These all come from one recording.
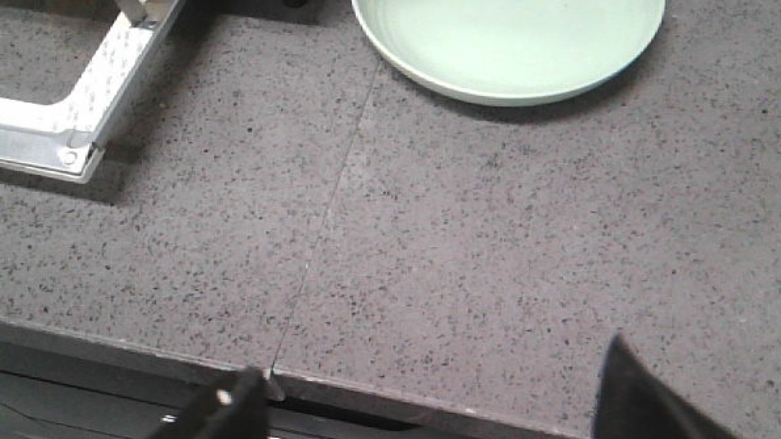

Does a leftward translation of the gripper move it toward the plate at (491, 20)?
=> No
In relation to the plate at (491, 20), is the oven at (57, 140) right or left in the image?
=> Left
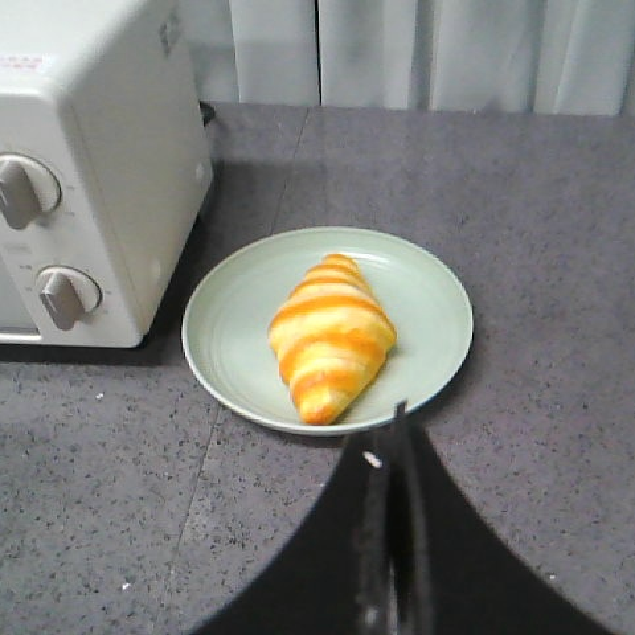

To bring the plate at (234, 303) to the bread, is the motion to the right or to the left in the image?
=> Right
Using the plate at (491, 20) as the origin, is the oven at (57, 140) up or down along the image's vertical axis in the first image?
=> Down
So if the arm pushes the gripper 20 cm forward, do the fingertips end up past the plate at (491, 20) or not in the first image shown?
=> No
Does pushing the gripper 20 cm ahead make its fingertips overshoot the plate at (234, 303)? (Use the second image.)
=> No
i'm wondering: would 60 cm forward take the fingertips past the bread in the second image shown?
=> Yes
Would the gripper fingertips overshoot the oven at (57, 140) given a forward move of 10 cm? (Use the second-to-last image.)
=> No
